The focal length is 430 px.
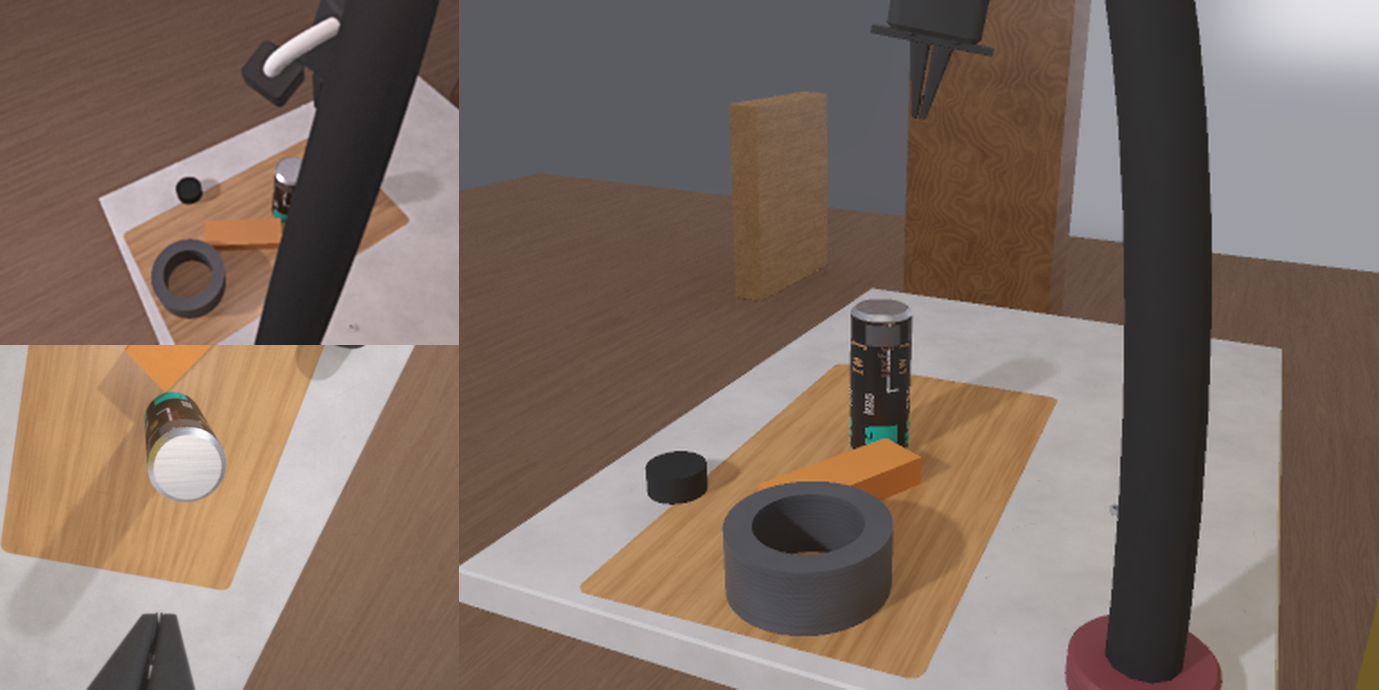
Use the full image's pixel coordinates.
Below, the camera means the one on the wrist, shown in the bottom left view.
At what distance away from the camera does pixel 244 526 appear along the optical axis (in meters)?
0.469

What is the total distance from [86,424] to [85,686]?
0.325 meters

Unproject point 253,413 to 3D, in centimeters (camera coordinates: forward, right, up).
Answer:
(41.6, 2.3, 10.0)

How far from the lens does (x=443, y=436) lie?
1.488m

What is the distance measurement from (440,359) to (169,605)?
1279 mm

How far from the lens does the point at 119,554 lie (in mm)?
455

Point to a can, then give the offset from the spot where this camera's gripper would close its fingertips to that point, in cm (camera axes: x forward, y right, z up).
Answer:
(181, 449), offset (14.0, -0.8, 7.6)

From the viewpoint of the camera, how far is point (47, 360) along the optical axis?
1.186 feet

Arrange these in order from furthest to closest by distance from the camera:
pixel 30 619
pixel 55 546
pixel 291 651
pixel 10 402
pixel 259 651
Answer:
pixel 291 651
pixel 259 651
pixel 30 619
pixel 55 546
pixel 10 402

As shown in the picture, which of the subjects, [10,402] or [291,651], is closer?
[10,402]

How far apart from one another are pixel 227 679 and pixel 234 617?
10.0cm

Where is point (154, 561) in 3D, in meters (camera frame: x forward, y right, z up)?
(0.467, -0.081, -0.047)

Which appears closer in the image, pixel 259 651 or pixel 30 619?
pixel 30 619

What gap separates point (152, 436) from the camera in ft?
0.977

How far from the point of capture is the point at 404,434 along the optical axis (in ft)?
4.777

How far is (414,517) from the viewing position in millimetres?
1615

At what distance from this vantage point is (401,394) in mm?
1391

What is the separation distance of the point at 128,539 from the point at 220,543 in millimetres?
98
